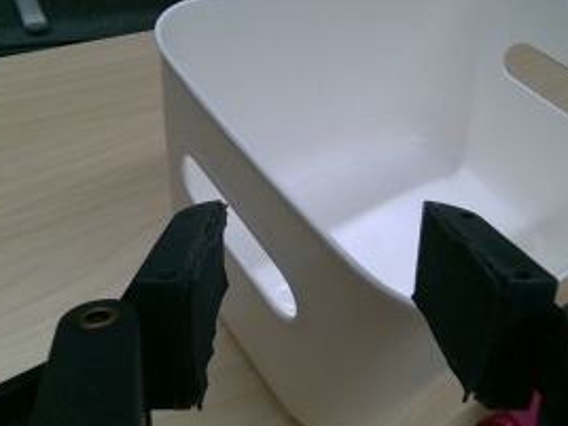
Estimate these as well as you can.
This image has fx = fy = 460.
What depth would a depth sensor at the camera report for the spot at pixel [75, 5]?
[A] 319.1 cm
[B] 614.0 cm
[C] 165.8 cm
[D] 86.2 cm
C
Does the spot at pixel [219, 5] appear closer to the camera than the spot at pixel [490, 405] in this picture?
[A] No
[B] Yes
A
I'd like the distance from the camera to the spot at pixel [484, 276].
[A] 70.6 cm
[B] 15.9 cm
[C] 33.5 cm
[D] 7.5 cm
D
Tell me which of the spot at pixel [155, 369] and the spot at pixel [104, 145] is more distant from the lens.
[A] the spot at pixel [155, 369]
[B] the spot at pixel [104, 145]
B
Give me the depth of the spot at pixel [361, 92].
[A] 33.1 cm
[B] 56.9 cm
A
